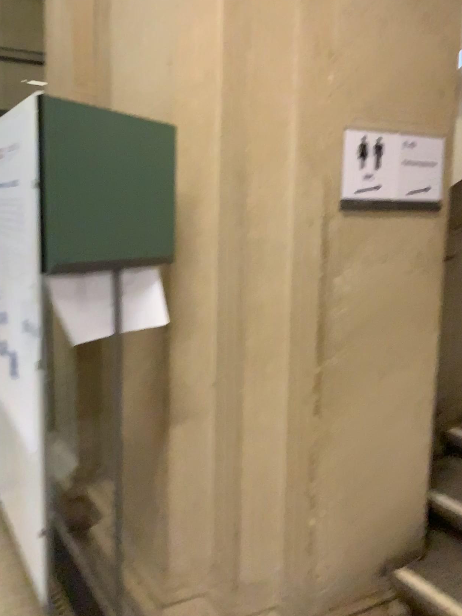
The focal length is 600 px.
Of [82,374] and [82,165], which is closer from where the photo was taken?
[82,165]

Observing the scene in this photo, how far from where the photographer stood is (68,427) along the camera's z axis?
296cm

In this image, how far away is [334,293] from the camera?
73.4 inches

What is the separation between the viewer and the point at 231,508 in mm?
2042

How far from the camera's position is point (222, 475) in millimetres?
2064

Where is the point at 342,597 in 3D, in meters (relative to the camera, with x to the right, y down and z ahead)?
(0.38, 0.99, 2.08)

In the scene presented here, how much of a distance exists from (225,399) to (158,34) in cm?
120

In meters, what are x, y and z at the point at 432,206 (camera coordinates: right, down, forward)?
(0.68, -0.34, 2.03)

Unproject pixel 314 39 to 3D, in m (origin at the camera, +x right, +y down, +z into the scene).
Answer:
(0.25, -0.80, 1.78)

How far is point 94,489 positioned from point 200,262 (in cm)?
151

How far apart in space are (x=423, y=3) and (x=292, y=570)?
188cm

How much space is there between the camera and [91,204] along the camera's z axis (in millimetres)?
1482

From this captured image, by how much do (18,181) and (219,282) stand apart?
837mm

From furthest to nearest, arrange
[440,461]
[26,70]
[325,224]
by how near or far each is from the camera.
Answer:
[26,70] → [440,461] → [325,224]

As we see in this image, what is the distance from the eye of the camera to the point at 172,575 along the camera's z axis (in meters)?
2.09

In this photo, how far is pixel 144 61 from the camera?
6.49 feet

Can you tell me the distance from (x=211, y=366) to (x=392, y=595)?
1.03 meters

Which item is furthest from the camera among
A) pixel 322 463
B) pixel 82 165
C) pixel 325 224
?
pixel 322 463

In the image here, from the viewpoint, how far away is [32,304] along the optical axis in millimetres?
2050

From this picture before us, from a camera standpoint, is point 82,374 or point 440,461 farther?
point 82,374

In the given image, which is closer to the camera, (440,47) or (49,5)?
(440,47)

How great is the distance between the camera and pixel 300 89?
6.04ft

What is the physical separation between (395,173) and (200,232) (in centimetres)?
66
